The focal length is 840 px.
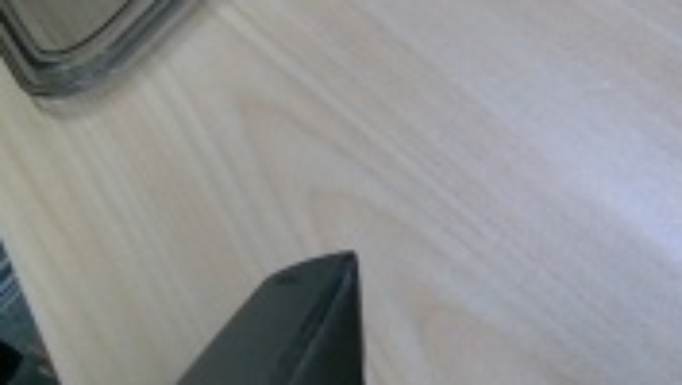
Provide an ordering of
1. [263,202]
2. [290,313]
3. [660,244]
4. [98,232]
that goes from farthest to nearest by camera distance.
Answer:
[98,232] → [263,202] → [660,244] → [290,313]

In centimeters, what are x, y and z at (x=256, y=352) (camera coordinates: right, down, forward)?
(-0.7, 1.5, 8.0)

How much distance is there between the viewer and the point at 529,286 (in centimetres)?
14.5

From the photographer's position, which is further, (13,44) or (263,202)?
(13,44)

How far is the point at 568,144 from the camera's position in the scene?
15.6 cm

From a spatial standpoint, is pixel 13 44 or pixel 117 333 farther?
pixel 13 44

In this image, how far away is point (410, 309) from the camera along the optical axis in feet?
0.52

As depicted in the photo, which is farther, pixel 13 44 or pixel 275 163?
pixel 13 44

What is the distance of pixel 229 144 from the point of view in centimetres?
21.2

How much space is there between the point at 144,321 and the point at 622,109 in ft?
0.38

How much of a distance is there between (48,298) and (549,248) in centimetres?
13.0

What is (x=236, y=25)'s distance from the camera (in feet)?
0.77

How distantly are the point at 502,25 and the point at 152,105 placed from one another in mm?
101

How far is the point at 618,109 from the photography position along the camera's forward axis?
153 millimetres

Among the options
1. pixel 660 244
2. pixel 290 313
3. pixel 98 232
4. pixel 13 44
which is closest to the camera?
pixel 290 313

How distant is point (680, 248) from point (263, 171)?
0.330ft

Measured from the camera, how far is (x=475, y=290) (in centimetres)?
15.1

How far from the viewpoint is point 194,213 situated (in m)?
0.21

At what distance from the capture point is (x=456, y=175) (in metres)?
0.17

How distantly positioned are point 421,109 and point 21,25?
0.16m

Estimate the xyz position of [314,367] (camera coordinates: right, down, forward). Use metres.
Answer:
(-0.002, 0.017, 0.082)

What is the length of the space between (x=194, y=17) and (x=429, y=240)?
0.12 meters

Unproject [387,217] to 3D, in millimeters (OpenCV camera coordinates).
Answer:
(10, 5, 172)
